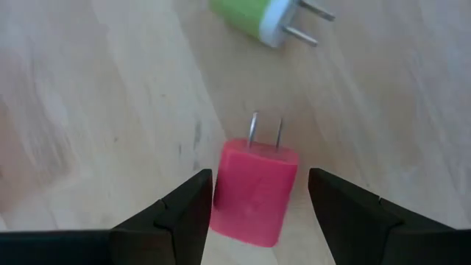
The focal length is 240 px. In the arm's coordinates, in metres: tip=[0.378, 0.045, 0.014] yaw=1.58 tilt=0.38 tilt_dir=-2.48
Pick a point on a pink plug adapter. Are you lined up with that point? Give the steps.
Pink plug adapter: pixel (255, 193)
Where the gripper would land: (259, 176)
Gap right in the image ~ 0.002 m
Gap up in the image ~ -0.002 m
Image right, in the arm's axes = (cos(yaw), sin(yaw)) = (cos(1.58), sin(1.58)) = (-0.009, 1.000)
Image up, in the arm's axes = (-sin(yaw), cos(yaw)) = (-1.000, -0.009)
Move = gap right * image right + gap up * image up = 0.002 * (-0.009, 1.000) + (-0.002) * (-1.000, -0.009) = (0.002, 0.002) m
Goal = tip + move = (0.378, 0.045) + (0.002, 0.002) = (0.380, 0.047) m
Distance to move = sqrt(0.002**2 + 0.002**2) = 0.003 m
Lined up (within 0.02 m)? 0.003 < 0.02, so yes
